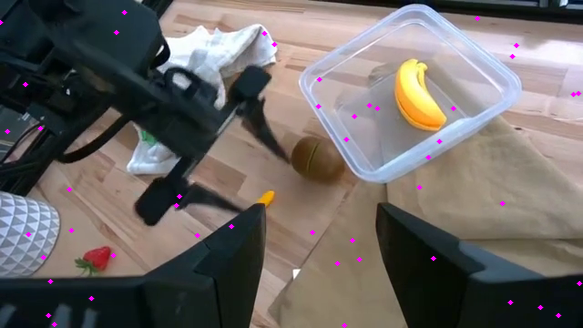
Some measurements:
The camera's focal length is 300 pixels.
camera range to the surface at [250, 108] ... 332mm
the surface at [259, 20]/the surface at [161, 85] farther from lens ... The surface at [259, 20]
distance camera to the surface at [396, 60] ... 397mm
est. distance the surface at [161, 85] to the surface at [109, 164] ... 351mm
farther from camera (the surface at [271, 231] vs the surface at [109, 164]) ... The surface at [109, 164]
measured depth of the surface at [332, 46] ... 453mm
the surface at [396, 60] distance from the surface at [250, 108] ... 213mm
